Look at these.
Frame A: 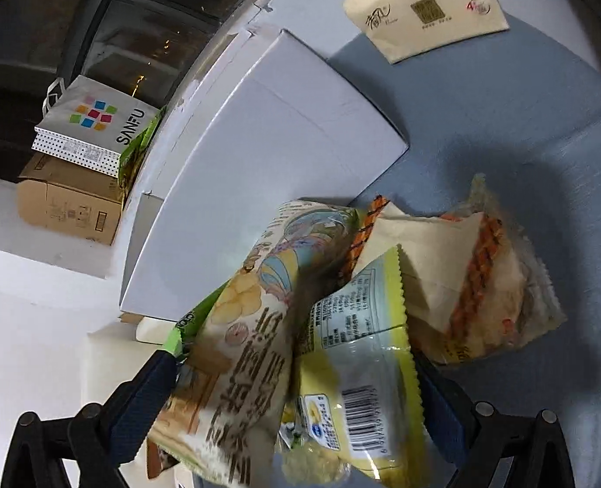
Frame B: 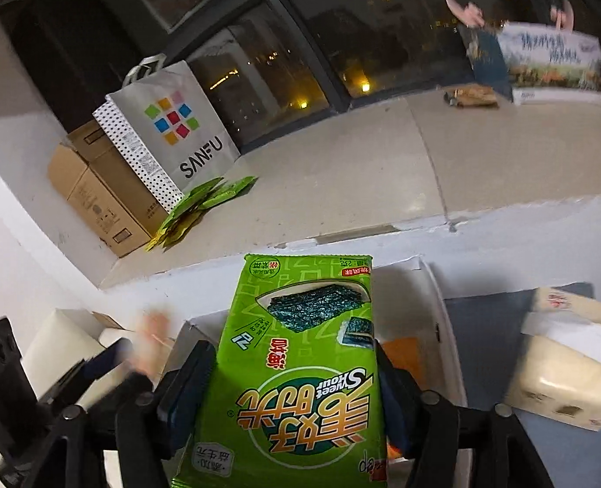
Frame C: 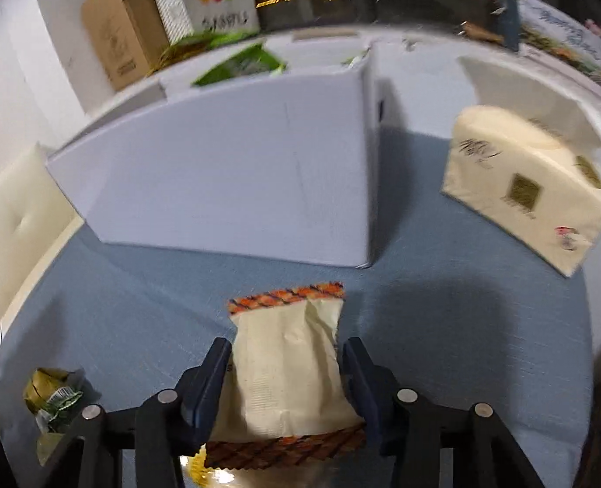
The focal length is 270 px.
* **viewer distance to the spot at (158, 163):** 14 cm
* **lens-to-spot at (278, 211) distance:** 15 cm
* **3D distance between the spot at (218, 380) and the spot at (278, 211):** 9 cm
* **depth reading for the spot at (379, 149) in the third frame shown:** 27 cm
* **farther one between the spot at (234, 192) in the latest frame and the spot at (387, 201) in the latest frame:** the spot at (387, 201) in the latest frame
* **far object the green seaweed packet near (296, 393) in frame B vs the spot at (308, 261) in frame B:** the spot at (308, 261) in frame B
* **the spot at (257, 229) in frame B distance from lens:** 38 cm
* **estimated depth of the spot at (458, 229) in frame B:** 23 cm
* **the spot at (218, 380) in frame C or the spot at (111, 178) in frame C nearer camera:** the spot at (218, 380) in frame C
